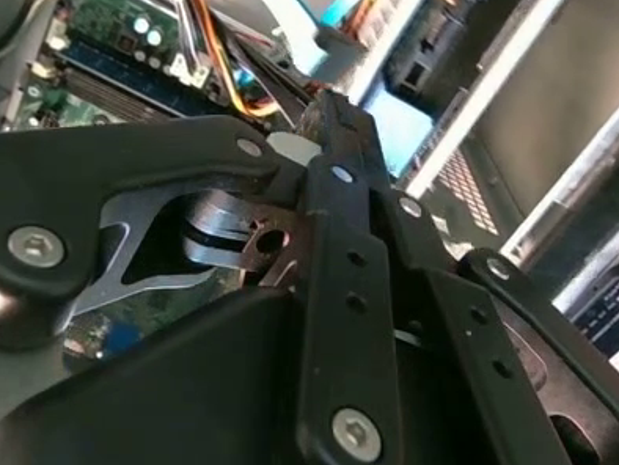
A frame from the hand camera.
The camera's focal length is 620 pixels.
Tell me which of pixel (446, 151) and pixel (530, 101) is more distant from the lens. pixel (530, 101)
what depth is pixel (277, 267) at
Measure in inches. about 4.0 inches
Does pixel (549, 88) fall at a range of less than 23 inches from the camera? yes
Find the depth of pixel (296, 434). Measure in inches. about 2.5 inches
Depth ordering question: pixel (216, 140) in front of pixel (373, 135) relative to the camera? yes
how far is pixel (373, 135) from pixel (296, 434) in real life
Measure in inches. about 3.8 inches
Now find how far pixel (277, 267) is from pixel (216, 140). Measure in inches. about 1.0 inches
